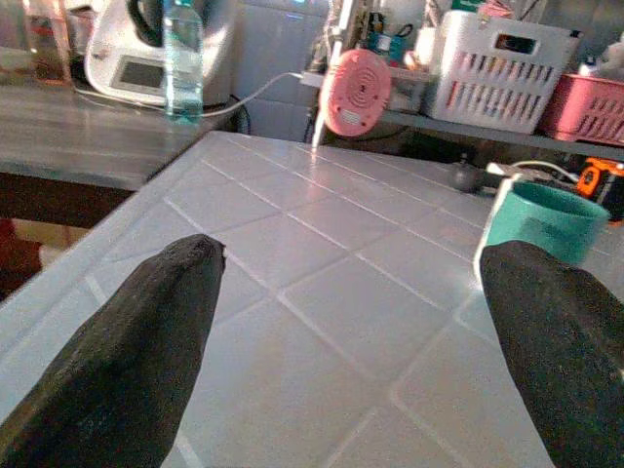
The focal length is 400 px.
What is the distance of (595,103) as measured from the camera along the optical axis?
2.474ft

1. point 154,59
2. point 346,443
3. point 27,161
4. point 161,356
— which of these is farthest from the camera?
point 154,59

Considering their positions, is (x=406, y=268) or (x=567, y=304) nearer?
(x=567, y=304)

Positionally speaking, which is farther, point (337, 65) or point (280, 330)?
point (337, 65)

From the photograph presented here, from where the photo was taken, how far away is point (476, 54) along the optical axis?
2.337 feet

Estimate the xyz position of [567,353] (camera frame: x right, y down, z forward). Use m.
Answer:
(0.045, 0.022, 0.068)

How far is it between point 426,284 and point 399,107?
0.532m

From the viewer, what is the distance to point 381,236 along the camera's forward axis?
0.423 metres

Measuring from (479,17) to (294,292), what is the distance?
640 mm

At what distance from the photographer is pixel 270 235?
1.266ft

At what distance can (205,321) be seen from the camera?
8.7 cm

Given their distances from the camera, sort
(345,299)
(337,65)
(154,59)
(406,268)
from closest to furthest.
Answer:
(345,299) → (406,268) → (337,65) → (154,59)

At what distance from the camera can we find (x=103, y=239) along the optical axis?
1.095 ft

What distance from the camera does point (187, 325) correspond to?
0.252 ft

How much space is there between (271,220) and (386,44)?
66.8 centimetres

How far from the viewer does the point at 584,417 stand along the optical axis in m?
0.065

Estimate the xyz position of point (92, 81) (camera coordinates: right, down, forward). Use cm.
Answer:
(-45.8, -30.3, 81.8)

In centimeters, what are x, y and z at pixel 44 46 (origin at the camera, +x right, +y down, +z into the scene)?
(-61.7, -41.6, 90.9)

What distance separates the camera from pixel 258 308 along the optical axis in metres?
0.279

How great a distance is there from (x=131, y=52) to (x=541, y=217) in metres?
0.859

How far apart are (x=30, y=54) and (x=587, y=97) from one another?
118.9cm

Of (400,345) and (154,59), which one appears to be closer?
(400,345)

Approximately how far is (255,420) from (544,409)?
153mm
